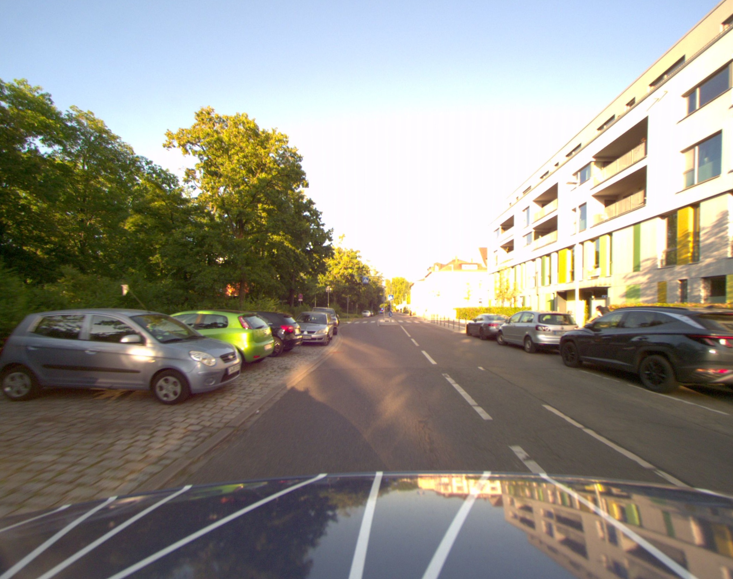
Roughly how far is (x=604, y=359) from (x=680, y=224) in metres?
15.1

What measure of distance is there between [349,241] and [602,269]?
1497 inches

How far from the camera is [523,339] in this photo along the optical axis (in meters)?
11.8

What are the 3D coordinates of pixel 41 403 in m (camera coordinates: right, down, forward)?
(-5.53, 1.96, 5.55)

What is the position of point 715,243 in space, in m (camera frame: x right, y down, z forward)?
(16.29, -2.13, 14.35)

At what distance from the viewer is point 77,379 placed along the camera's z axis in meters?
5.02

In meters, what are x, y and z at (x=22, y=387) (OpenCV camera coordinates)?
(-5.36, 1.54, 5.13)

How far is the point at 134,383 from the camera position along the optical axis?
16.6ft

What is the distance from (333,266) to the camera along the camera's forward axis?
5667 cm

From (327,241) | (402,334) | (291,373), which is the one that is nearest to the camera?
(291,373)

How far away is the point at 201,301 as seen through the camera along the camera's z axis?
13792 mm

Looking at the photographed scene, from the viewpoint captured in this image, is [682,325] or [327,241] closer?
[682,325]

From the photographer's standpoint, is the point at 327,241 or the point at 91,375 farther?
the point at 327,241

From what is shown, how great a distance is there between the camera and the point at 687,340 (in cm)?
515

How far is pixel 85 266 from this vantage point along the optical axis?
22.9 metres

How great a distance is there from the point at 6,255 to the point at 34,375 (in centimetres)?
2079

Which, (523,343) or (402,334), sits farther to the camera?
(402,334)

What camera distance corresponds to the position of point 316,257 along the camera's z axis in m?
31.3

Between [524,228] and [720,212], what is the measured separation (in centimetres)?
2093

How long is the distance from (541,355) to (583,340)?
2848 mm

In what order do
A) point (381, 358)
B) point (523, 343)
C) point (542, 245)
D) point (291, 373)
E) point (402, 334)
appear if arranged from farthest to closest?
point (542, 245), point (402, 334), point (523, 343), point (381, 358), point (291, 373)

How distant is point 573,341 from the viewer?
8.25 meters

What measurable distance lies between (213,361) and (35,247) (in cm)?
2002
